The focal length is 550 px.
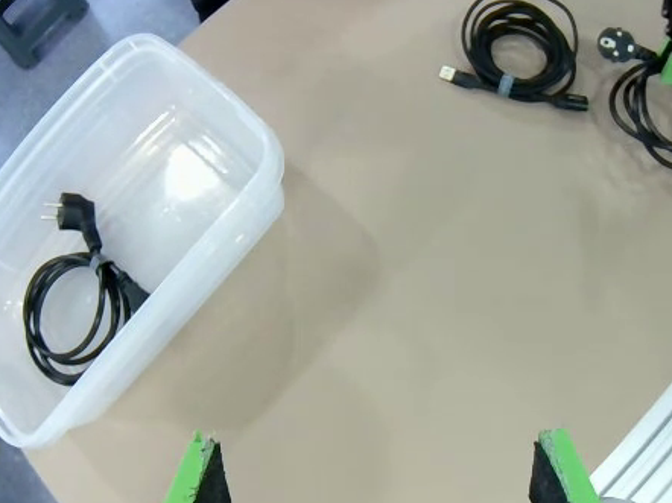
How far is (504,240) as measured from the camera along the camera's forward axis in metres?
0.47

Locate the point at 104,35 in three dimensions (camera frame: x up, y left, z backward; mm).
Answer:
(763, 813, -1718)

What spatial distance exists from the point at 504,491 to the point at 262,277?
0.930 ft

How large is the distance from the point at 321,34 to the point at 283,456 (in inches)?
16.36

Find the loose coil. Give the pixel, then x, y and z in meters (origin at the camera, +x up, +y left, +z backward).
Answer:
(519,41), at (0.217, -0.181, -0.514)

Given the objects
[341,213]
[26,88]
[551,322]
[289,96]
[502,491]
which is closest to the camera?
[502,491]

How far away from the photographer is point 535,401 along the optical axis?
432mm

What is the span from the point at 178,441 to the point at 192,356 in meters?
0.08

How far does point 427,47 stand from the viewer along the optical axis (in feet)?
1.73

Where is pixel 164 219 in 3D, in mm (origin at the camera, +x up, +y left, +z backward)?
(32, 163, -511)

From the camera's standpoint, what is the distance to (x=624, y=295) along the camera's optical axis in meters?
0.44

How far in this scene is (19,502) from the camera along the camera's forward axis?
1388mm

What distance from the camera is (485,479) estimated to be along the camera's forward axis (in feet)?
1.39

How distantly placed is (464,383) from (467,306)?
6.6 centimetres

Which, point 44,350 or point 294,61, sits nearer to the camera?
point 44,350

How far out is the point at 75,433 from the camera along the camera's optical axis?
48.7 centimetres

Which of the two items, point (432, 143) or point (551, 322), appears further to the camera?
point (432, 143)

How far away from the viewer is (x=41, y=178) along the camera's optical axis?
0.47m

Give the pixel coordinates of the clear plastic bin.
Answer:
(248, 140)
